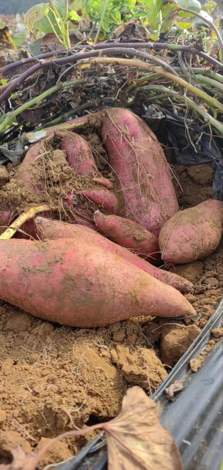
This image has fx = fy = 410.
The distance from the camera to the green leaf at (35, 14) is 98.5 centimeters.
